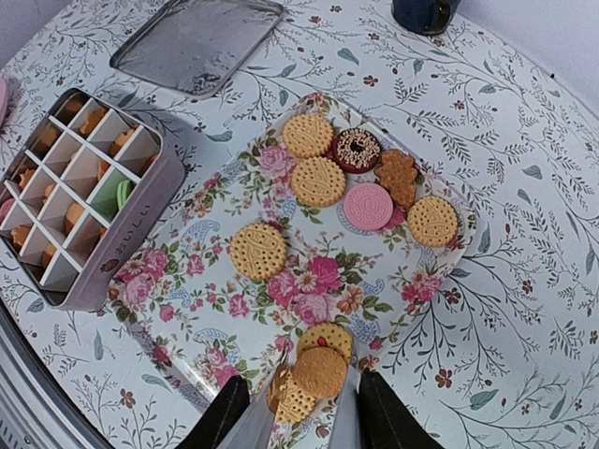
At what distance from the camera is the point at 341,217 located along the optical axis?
0.280 m

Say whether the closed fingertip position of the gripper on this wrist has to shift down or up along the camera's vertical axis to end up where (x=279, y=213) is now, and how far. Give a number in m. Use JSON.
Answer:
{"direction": "up", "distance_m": 0.060}

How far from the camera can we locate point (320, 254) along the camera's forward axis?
271mm

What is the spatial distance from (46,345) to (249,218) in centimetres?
26.5

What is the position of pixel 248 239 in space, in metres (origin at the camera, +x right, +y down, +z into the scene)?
(-0.044, 0.014, 0.263)

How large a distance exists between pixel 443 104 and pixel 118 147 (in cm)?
35.5

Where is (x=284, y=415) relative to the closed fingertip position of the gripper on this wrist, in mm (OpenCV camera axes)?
(-15, 102, 130)

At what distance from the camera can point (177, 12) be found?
374mm

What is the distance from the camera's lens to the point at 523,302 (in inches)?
10.14

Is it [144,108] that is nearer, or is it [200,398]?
[200,398]

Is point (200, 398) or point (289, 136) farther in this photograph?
point (289, 136)

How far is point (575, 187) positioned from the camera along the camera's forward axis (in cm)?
29.2

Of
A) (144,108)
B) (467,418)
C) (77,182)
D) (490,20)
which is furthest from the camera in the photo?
(490,20)

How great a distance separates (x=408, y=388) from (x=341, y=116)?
26.5 centimetres

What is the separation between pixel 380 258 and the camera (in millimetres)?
270

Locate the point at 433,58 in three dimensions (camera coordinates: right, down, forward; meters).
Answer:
(0.168, -0.207, 0.342)

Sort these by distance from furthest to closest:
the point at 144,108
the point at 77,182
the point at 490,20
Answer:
the point at 490,20 > the point at 144,108 > the point at 77,182

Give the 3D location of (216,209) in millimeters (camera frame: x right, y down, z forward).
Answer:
(-77, -12, 285)

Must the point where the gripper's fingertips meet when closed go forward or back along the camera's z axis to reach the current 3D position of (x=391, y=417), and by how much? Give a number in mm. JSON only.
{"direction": "back", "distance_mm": 29}

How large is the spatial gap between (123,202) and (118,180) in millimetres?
30

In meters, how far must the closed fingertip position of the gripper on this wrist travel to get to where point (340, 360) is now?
0.154

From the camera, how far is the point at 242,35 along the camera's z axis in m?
0.351

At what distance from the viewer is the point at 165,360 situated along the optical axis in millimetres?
241

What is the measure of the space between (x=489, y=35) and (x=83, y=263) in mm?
580

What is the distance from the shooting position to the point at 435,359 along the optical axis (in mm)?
247

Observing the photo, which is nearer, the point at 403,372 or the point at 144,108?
the point at 403,372

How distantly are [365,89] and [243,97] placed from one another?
0.133 metres
